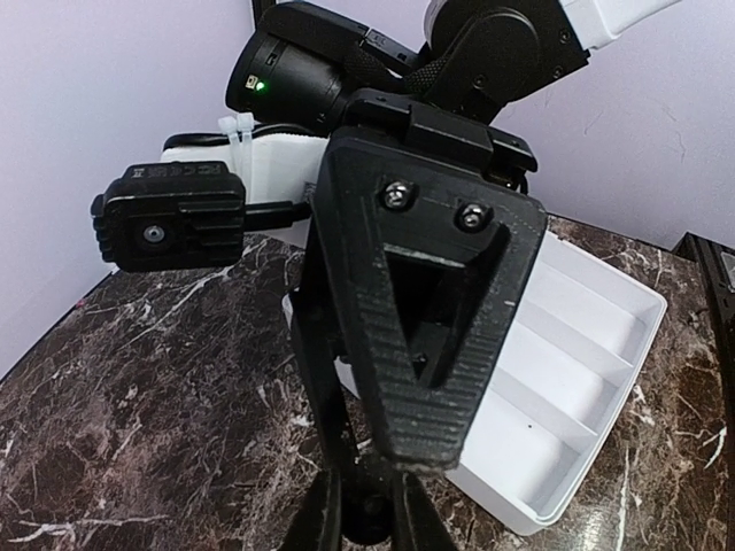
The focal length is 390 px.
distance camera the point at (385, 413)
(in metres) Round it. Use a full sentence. The depth of the point at (385, 413) is 0.07 metres.
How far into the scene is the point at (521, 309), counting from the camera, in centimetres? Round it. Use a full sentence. Looking through the camera, the point at (521, 309) is about 35 centimetres away.
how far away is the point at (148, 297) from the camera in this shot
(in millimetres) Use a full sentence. In camera coordinates, the point at (148, 297) has a depth of 405 millimetres.
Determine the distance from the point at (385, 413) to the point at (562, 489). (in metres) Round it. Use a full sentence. The distance of the point at (385, 413) from the point at (562, 489) is about 0.23 metres.
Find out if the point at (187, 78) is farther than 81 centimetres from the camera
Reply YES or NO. NO
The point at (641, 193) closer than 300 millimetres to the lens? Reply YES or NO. NO
